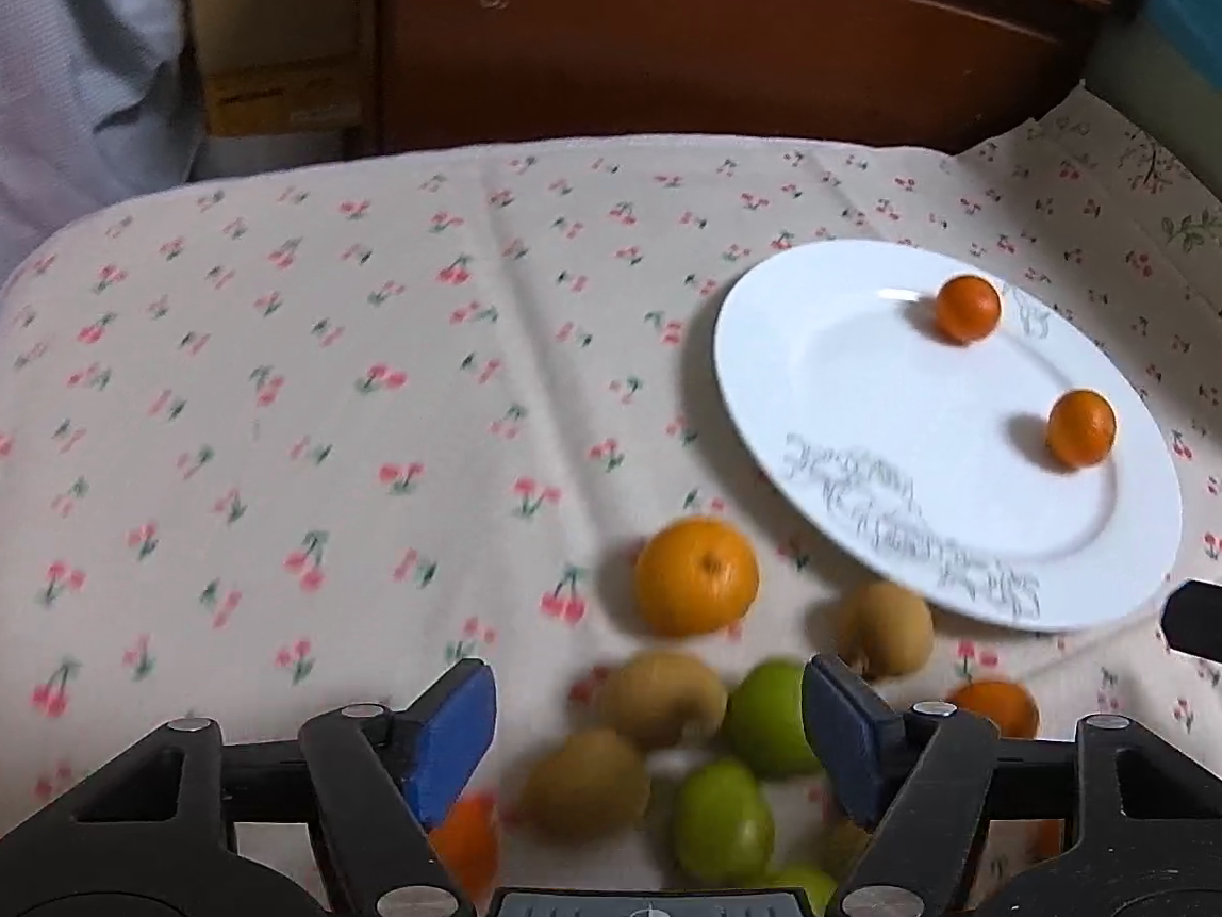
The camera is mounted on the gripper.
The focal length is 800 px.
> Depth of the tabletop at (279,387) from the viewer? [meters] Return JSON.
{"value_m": 0.257}
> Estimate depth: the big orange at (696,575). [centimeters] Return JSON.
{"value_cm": 20.8}
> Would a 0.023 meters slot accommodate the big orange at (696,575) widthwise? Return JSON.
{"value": false}
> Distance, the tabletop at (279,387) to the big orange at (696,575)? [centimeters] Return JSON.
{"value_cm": 16.2}
